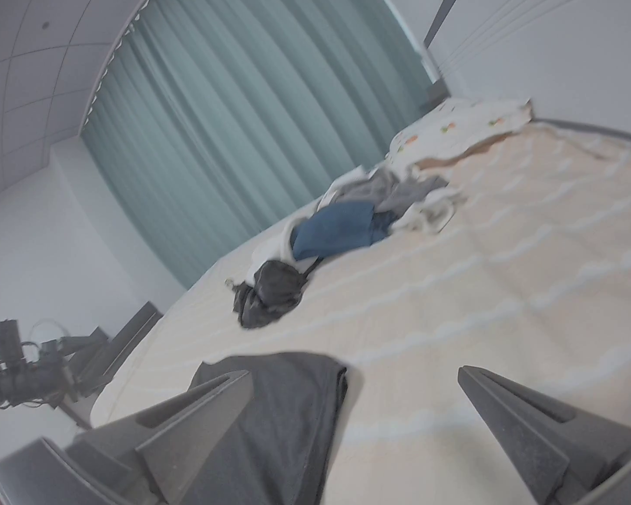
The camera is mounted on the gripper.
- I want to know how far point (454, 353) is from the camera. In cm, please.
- 15.2cm
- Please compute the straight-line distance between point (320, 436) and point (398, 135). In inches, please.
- 44.5in
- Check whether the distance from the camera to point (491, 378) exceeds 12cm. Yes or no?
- no
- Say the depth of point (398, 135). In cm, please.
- 94.9cm
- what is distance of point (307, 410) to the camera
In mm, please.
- 178mm
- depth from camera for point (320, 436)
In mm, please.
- 154mm
